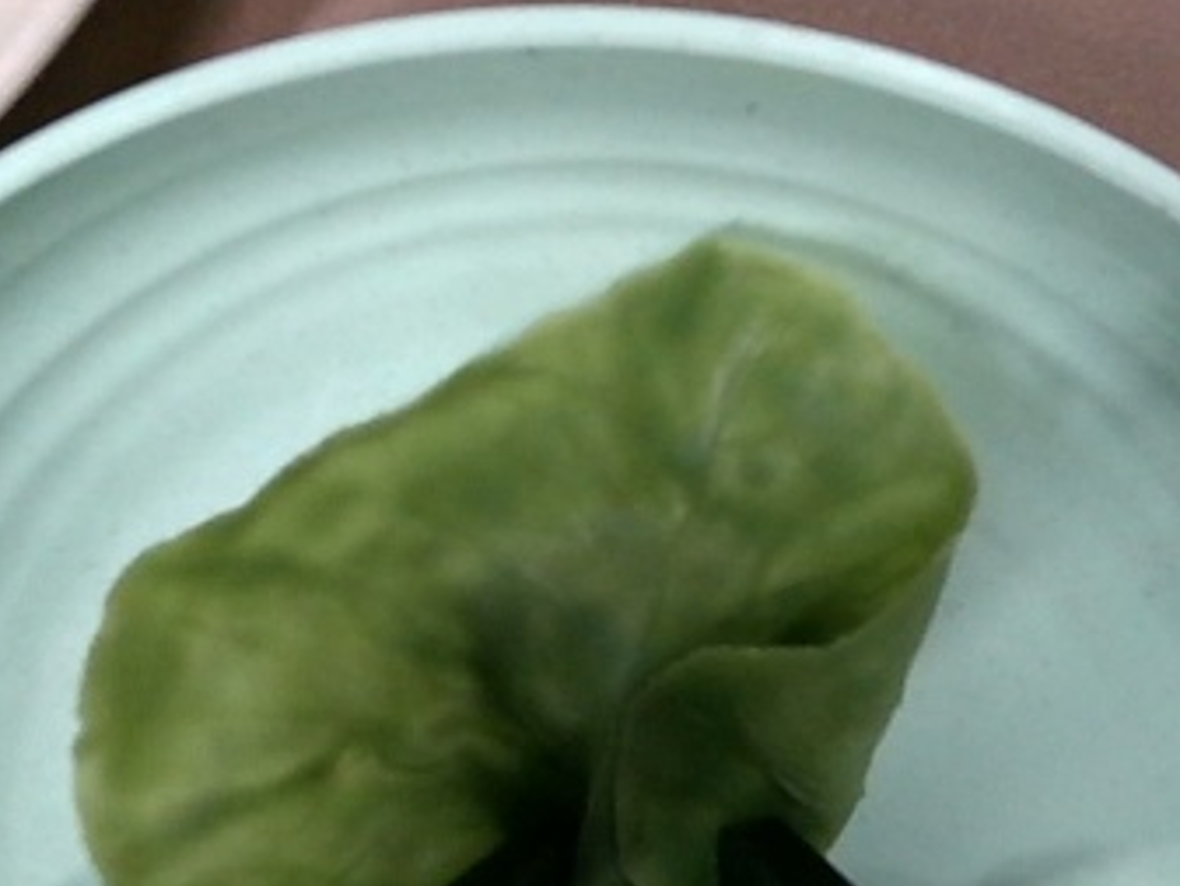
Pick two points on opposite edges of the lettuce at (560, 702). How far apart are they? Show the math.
Actual size ≈ 7.7 cm
Endpoints: (129, 568), (861, 797)
Size in the image = √((861 - 129)² + (797 - 568)²) = 767 px
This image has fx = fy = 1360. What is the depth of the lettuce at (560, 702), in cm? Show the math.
Distance from the camera = focal length · actual size / size in the image = 1360 · 7.7 / 767 = 13.7 cm
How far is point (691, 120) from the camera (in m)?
0.115
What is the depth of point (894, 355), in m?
0.129
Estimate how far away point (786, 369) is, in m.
0.128
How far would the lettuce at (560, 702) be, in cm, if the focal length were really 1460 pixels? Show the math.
Distance from the camera = focal length · actual size / size in the image = 1460 · 7.7 / 767 = 14.7 cm
